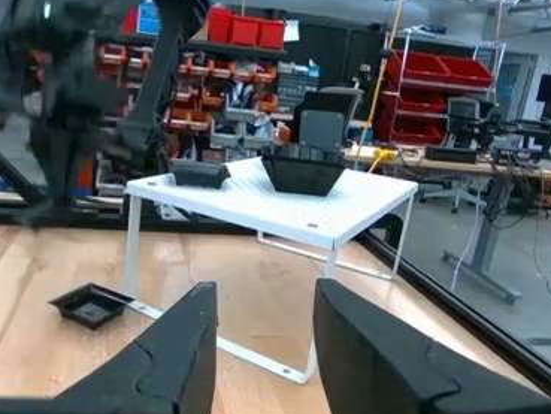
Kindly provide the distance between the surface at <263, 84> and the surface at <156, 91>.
1.67 m
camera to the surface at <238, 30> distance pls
2.13 m
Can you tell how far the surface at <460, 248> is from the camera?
3.47 m
